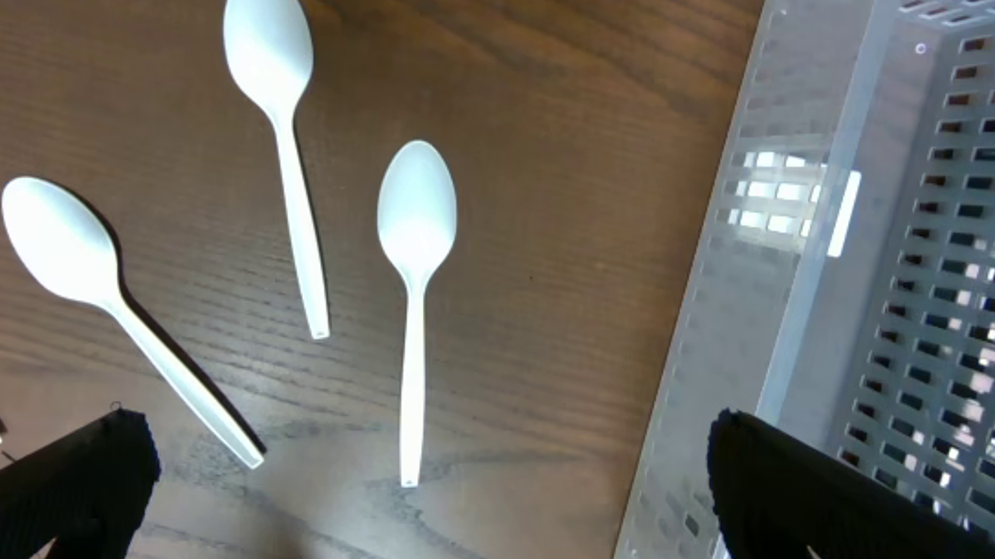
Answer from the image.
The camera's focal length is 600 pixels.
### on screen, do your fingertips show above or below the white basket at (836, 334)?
Below.

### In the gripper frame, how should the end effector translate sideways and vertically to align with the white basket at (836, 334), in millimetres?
221 mm right, 115 mm down.

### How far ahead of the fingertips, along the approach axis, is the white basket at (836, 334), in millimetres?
~190 mm.

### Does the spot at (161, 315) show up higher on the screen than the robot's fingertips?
Yes.

